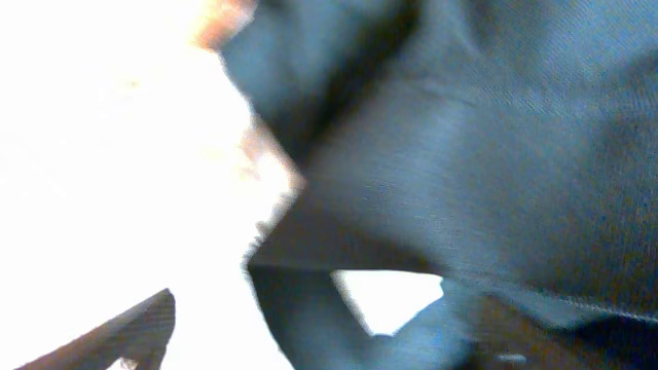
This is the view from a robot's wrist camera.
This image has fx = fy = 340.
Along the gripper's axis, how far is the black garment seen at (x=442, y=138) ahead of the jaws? Around 4.2 cm forward.
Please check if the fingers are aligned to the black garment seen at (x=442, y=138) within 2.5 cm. Nope.
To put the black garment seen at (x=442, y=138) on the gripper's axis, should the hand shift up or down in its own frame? Go up.
